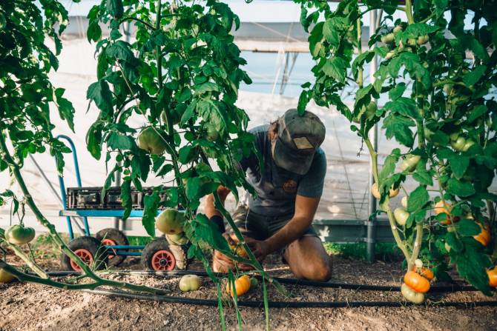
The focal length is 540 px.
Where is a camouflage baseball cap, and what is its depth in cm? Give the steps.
Location: (297, 141)
Edges: (290, 171), (305, 111)
Apparent span = sqrt((305 - 290)^2 + (171 - 111)^2) = 62 px
True span: about 24.0 cm
Depth = focal length * true span / apparent span = 540 * 24.0 / 62 = 209.0 cm
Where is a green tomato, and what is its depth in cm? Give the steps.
Location: (19, 235)
Edges: (5, 235), (34, 234)
Apparent span = sqrt((34 - 5)^2 + (235 - 234)^2) = 29 px
True span: about 9.5 cm
Depth = focal length * true span / apparent span = 540 * 9.5 / 29 = 176.9 cm
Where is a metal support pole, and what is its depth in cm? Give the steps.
Location: (374, 143)
Edges: (370, 261), (374, 9)
Apparent span = sqrt((374 - 370)^2 + (261 - 9)^2) = 252 px
True span: about 139.3 cm
Depth = focal length * true span / apparent span = 540 * 139.3 / 252 = 298.5 cm
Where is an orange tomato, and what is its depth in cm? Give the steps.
Location: (377, 192)
Edges: (371, 190), (397, 192)
Apparent span = sqrt((397 - 371)^2 + (192 - 190)^2) = 26 px
True span: about 9.6 cm
Depth = focal length * true span / apparent span = 540 * 9.6 / 26 = 199.4 cm
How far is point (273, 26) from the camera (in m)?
4.198
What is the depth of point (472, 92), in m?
1.684
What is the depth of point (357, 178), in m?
3.630
